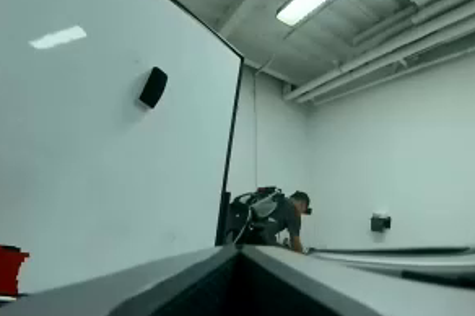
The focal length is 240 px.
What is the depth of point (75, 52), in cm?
45.9
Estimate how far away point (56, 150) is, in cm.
42.1
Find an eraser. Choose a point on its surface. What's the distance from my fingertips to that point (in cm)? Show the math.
Where the fingertips would meet: at (258, 243), depth ≈ 11.0 cm
Eraser: at (150, 88), depth ≈ 60.1 cm
Forward = object depth - fingertip depth = 60.1 - 11.0 = 49.1 cm
Right of the fingertips ≈ -23.9 cm
Down from the fingertips ≈ -16.0 cm
Straight-line distance = √(forward² + right² + down²) = √(49.1² + (-23.9)² + (-16.0)²) = 56.9 cm
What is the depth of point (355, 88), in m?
2.482
